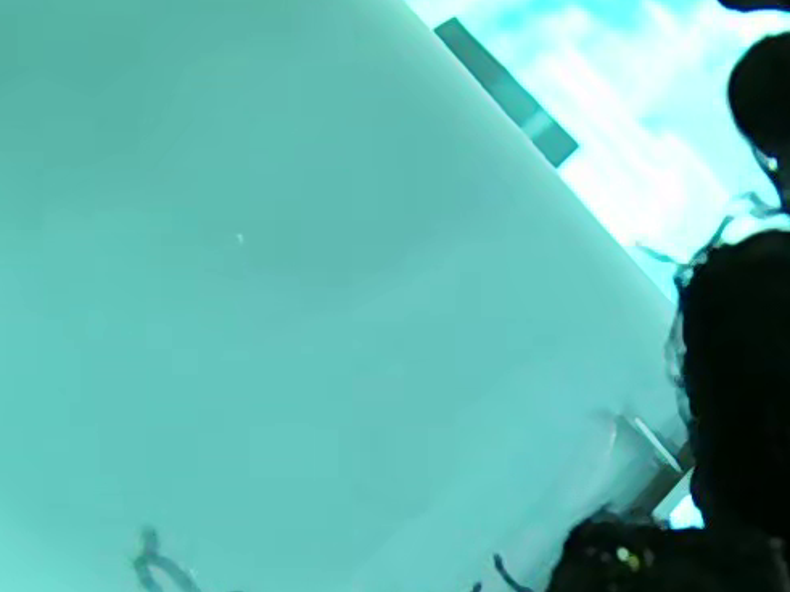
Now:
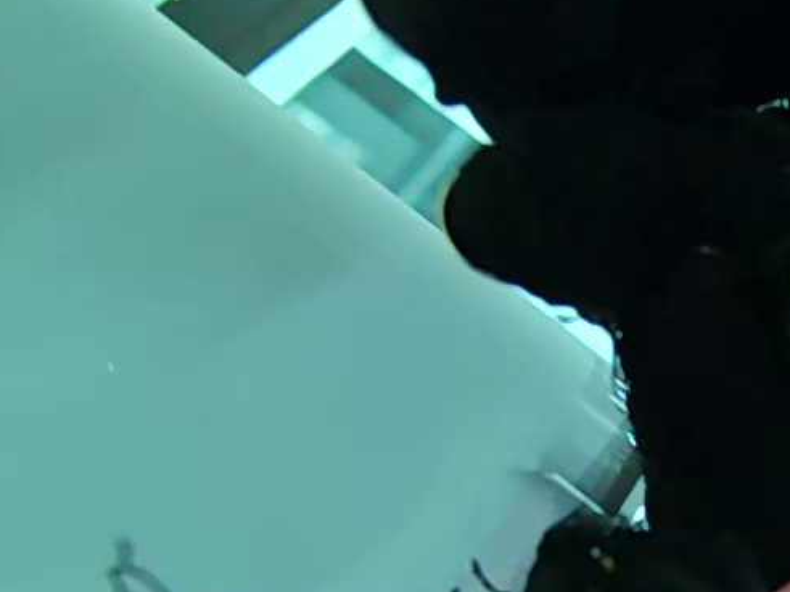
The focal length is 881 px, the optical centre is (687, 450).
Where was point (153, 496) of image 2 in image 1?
[257, 369]
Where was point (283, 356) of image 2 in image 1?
[398, 259]
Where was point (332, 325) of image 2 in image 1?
[447, 239]
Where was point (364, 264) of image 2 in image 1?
[485, 186]
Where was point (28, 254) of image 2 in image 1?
[179, 117]
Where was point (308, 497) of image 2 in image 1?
[400, 398]
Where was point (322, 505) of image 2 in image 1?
[412, 409]
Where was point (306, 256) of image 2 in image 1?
[433, 168]
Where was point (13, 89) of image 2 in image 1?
out of view
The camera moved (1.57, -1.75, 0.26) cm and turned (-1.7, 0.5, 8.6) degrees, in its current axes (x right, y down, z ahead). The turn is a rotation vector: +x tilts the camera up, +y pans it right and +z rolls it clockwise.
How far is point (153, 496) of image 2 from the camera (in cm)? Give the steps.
Same point in image 1: (257, 369)
Lens distortion: small
With the camera's turn undone = (257, 369) rotated by (1.7, -0.5, -8.6) degrees = (237, 409)
Shift in y = 409 − 496 = -87 px
Pixels from centre = 409 − 450 = -41 px
Depth = (focal length × move down − pixels from centre × move ahead) / shift = (881 × (-1.75) − (-41) × 0.26) / (-87) = (-1541.75 − (-10.66)) / (-87) = -1531.09 / (-87) = 17.6 cm
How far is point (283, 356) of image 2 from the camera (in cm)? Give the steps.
Same point in image 1: (398, 259)
Lens distortion: small
With the camera's turn undone = (398, 259) rotated by (1.7, -0.5, -8.6) degrees = (360, 277)
Shift in y = 277 − 356 = -79 px
Pixels from centre = 277 − 450 = -173 px
Depth = (focal length × move down − pixels from centre × move ahead) / shift = (881 × (-1.75) − (-173) × 0.26) / (-79) = (-1541.75 − (-44.98)) / (-79) = -1496.77 / (-79) = 18.9 cm
